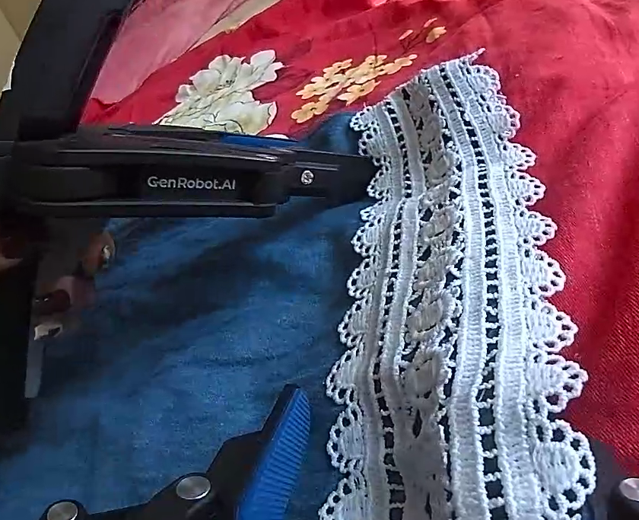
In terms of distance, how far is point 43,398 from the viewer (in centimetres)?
21.0

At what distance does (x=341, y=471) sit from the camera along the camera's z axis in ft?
0.352

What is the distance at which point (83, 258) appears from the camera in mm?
165

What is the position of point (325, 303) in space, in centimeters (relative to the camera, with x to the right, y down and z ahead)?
(0.2, 1.4, 15.7)

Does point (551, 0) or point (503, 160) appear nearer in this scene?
point (503, 160)

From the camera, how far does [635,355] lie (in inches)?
3.57

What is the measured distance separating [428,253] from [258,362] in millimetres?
66

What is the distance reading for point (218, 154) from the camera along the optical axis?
0.138 meters

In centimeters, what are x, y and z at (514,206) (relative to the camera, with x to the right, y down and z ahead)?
(5.7, -1.6, 13.0)

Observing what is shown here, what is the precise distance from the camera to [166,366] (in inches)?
6.73

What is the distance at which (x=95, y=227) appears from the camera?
163 mm

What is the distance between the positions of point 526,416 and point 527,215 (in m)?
0.067

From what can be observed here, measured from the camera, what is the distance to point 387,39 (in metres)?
0.346

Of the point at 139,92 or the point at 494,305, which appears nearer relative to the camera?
the point at 494,305

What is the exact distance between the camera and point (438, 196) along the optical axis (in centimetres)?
15.1

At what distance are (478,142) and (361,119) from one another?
2.47 inches

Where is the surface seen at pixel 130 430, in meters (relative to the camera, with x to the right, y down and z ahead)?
(-0.071, 0.060, 0.153)

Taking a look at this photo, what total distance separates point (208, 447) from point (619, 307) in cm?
12.6

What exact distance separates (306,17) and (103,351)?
16.17 inches

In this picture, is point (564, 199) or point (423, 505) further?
point (564, 199)

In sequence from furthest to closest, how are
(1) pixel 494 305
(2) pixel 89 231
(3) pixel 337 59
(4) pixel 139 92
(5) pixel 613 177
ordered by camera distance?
(4) pixel 139 92
(3) pixel 337 59
(2) pixel 89 231
(5) pixel 613 177
(1) pixel 494 305

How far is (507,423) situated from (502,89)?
166 mm

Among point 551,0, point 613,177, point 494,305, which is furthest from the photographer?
point 551,0
